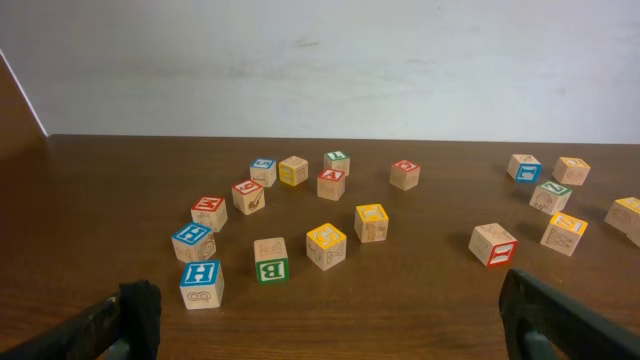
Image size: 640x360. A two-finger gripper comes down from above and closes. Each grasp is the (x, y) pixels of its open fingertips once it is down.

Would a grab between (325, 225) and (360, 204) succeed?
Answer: No

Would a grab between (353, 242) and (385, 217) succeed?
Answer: Yes

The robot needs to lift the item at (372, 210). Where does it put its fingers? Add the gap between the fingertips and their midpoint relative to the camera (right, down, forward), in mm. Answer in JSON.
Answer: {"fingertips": [[347, 231], [391, 226]], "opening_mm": 52, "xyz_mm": [57, 56, 377]}

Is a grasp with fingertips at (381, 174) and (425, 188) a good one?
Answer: Yes

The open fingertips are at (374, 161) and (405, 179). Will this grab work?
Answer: No

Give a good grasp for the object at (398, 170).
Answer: [[383, 179], [425, 181]]

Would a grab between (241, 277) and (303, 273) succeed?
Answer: Yes

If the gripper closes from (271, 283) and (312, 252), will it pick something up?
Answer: No

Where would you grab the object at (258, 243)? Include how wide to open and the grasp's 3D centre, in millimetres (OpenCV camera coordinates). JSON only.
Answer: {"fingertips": [[246, 271], [297, 263]], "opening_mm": 51, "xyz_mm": [-48, 86, 324]}

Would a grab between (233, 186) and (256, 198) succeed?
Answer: No

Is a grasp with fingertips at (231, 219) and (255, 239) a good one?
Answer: No

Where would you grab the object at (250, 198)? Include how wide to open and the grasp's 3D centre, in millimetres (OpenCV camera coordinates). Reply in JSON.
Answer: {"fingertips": [[223, 197], [277, 208]], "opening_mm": 78, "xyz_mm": [-92, 28, 422]}

